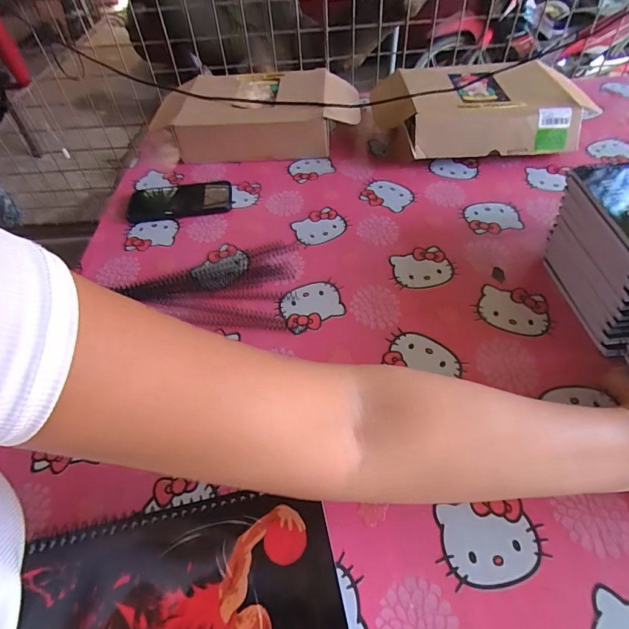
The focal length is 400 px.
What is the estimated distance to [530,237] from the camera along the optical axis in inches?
21.78

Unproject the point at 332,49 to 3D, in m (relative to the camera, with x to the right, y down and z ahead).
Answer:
(0.041, -0.584, 0.874)

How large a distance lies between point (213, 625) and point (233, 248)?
0.45 meters

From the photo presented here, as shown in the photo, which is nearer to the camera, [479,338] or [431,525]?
[431,525]

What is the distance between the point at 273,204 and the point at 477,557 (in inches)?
21.02

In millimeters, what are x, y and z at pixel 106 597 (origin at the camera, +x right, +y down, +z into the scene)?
(-122, 166, 233)

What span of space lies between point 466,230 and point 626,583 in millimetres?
428

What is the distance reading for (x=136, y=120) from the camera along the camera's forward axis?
100.3 cm

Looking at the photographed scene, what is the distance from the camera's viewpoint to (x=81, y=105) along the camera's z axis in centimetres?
102.4

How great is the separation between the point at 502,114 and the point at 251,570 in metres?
0.71

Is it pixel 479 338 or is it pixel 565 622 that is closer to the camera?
pixel 565 622

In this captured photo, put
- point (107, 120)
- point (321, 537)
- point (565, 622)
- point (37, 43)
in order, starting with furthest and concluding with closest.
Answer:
point (107, 120) → point (37, 43) → point (565, 622) → point (321, 537)

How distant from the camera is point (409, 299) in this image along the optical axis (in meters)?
0.51

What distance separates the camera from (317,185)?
672 millimetres

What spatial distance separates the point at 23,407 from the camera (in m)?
0.13

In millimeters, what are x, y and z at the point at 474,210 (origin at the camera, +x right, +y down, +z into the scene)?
(243, -159, 604)

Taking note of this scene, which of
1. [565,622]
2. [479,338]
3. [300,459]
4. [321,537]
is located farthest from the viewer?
[479,338]

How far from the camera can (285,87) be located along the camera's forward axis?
817mm

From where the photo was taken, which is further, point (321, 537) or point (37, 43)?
point (37, 43)

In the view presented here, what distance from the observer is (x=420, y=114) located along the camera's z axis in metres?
0.63

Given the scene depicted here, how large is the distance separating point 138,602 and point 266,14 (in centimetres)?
102.7

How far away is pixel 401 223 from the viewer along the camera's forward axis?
0.59 metres

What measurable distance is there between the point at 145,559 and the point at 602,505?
0.37m
